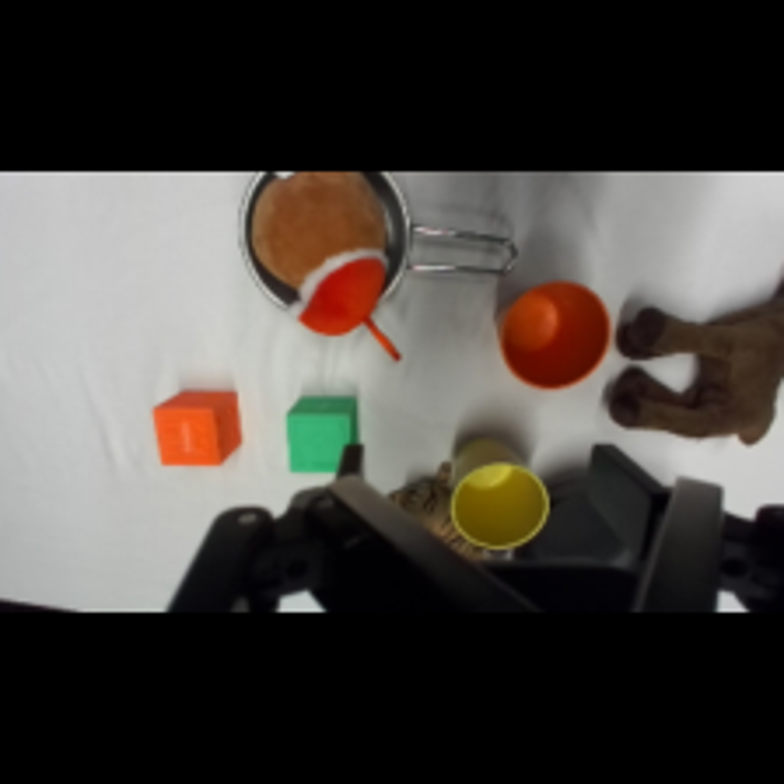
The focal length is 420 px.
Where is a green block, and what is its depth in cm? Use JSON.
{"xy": [320, 428], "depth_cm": 37.8}
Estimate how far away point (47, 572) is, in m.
0.499
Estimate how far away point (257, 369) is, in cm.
41.6
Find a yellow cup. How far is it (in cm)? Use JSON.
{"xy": [495, 502], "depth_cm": 41.7}
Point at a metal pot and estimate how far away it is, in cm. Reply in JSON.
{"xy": [400, 232], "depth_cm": 35.0}
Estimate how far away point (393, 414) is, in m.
0.423
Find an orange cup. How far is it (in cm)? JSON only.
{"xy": [554, 337], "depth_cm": 38.7}
